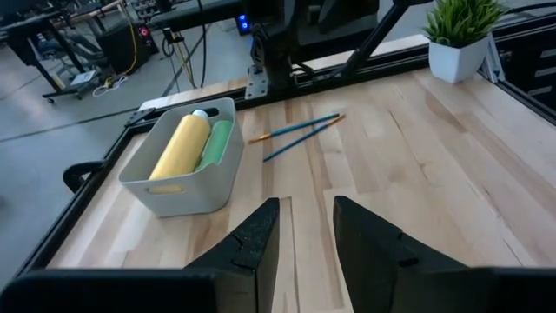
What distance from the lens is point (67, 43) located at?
4193mm

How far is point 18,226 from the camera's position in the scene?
6.580 ft

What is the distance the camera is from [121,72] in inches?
172.04

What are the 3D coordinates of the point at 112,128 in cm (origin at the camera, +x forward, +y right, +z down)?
(296.1, -178.0, -32.8)

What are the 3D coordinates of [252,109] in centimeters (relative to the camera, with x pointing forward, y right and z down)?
(60.8, -6.1, -10.6)

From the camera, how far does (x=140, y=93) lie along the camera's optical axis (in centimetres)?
358.4

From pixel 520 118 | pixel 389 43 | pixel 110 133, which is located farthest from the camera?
pixel 110 133

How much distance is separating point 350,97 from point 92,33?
5.29 metres

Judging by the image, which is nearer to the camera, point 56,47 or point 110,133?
point 110,133

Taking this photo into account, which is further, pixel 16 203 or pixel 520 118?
pixel 16 203

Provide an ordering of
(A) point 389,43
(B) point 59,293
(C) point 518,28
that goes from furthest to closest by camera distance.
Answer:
(A) point 389,43
(C) point 518,28
(B) point 59,293

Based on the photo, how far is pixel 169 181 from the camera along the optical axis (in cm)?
35.5

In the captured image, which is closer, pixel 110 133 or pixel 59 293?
pixel 59 293

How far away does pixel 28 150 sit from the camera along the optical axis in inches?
118.77

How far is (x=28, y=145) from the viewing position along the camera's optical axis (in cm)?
312.2

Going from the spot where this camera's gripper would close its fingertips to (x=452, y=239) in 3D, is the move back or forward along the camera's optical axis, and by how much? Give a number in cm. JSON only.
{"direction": "forward", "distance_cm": 17.9}

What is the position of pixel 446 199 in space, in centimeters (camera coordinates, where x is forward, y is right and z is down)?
(32.6, 19.4, 4.7)

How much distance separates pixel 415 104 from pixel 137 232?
49.0cm

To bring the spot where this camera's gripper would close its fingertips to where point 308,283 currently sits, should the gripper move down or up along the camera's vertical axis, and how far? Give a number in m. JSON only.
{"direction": "down", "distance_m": 0.110}

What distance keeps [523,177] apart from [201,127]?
432mm

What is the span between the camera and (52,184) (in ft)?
7.73

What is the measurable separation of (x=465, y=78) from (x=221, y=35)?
196.82 inches

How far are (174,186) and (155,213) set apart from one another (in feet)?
0.26

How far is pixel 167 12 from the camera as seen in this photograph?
1.04m

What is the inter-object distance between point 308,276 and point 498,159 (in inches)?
11.02

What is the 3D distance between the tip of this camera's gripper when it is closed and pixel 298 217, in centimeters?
25.7

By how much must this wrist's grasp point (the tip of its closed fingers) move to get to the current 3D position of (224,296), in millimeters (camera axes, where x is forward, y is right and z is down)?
(-71, -18, 0)
